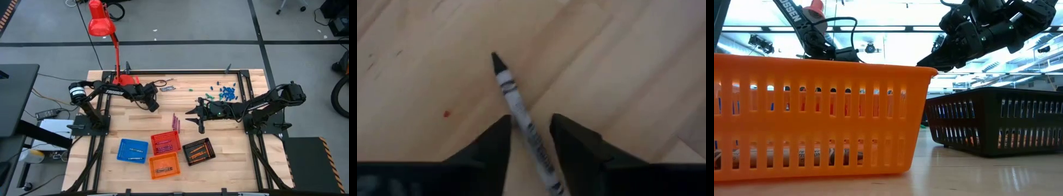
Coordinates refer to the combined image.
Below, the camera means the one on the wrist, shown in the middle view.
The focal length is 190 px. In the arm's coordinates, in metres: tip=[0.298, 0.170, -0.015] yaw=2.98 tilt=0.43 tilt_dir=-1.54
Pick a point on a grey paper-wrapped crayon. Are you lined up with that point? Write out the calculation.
Grey paper-wrapped crayon: at (520, 111)
Where the gripper would land: (535, 125)
Error right in the image ~ -0.009 m
Error up in the image ~ 0.009 m
Image right, in the arm's axes = (cos(yaw), sin(yaw)) = (cos(2.98), sin(2.98)) = (-0.987, 0.161)
Image up, in the arm's axes = (-sin(yaw), cos(yaw)) = (-0.161, -0.987)
Move = error right * image right + error up * image up = -0.009 * (-0.987, 0.161) + 0.009 * (-0.161, -0.987) = (0.007, -0.010) m
Goal = tip + move = (0.298, 0.170) + (0.007, -0.010) = (0.305, 0.160) m
Length of the move = sqrt(0.007**2 + (-0.010)**2) = 0.012 m
Lined up (within 0.02 m)? 0.012 < 0.02, so yes
